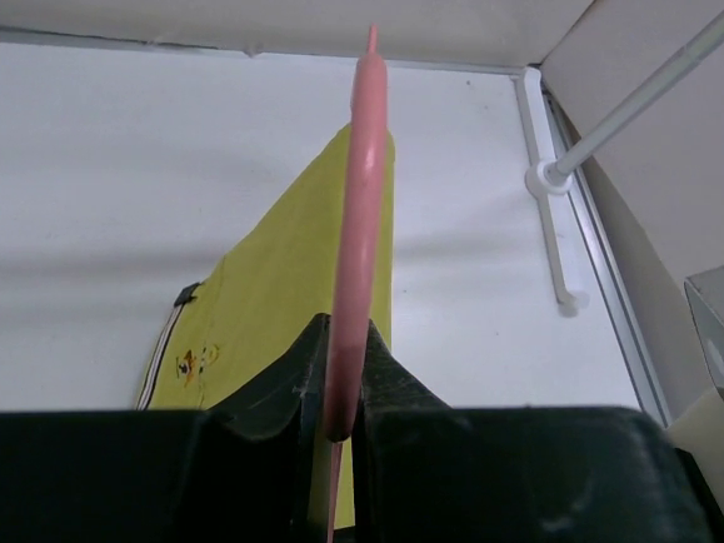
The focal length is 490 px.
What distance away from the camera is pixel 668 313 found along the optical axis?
2.123 ft

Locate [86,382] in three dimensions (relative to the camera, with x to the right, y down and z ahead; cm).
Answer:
(-24.9, 10.0, 44.1)

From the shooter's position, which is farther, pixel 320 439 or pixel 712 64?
pixel 712 64

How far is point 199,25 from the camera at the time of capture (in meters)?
0.59

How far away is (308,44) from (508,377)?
49.4 centimetres

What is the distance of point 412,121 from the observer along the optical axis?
0.66 metres

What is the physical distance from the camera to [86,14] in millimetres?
545

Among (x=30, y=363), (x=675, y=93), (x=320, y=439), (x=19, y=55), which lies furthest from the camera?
(x=675, y=93)

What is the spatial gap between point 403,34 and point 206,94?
0.915ft

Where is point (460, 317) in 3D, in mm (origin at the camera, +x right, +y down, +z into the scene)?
(117, 54, 579)

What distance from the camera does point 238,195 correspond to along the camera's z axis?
54.9 centimetres

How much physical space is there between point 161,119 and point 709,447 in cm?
57.6

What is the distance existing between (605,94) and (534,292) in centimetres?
31.9

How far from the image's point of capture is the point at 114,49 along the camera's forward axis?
0.57 m

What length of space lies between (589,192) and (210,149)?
545 millimetres

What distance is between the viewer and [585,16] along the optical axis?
2.330ft

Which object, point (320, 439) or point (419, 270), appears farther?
point (419, 270)

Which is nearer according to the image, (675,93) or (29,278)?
(29,278)

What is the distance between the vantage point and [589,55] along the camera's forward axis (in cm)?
71.4

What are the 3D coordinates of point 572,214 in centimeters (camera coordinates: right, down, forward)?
(29.7, -8.0, 68.6)

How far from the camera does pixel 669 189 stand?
2.060ft

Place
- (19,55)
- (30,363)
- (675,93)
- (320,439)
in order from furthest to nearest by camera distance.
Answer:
1. (675,93)
2. (19,55)
3. (30,363)
4. (320,439)

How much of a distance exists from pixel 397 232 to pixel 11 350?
0.41m
